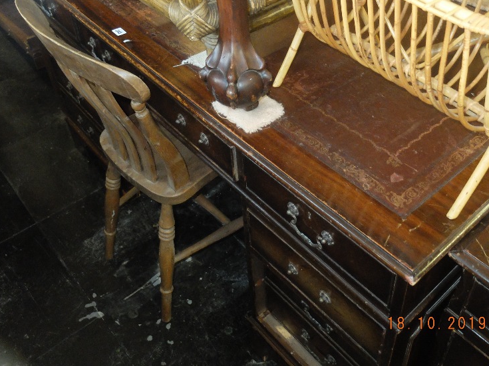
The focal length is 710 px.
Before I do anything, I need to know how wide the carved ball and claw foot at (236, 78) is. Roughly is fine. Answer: ~0.1 meters
